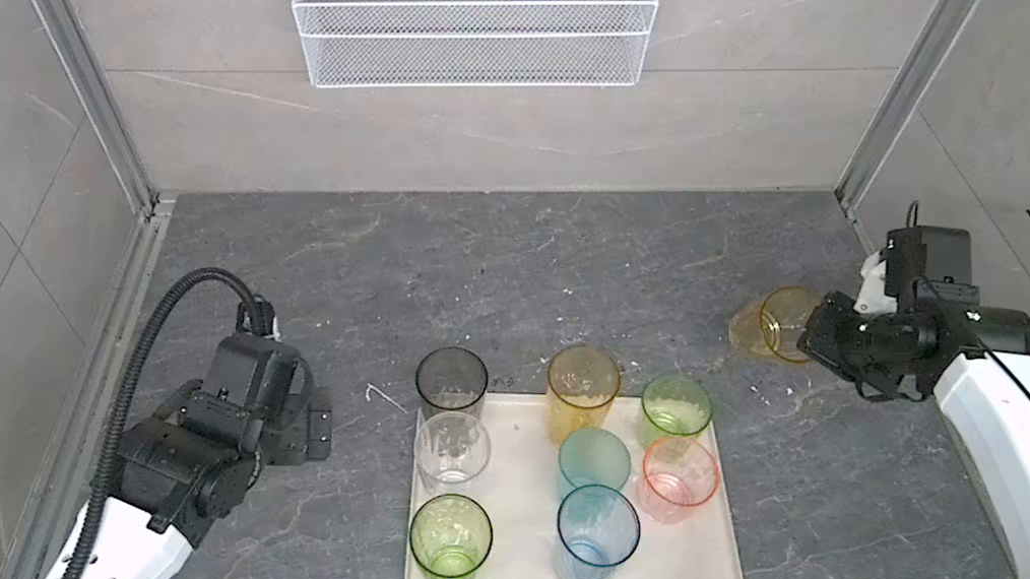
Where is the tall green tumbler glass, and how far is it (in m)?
(450, 545), 0.846 m
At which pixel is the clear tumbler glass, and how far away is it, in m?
(452, 447), 0.869 m
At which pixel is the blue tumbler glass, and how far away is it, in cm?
(593, 537), 85.7 cm
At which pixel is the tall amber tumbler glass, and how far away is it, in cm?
(584, 378), 85.6 cm
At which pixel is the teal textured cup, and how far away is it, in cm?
(589, 456), 87.8 cm
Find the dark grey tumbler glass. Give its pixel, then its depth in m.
(446, 380), 0.858 m
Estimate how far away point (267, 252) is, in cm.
116.4
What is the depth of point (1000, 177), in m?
0.95
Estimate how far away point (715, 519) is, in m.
0.88
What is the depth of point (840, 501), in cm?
90.7
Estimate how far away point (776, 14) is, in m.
1.02
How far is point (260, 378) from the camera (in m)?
0.56
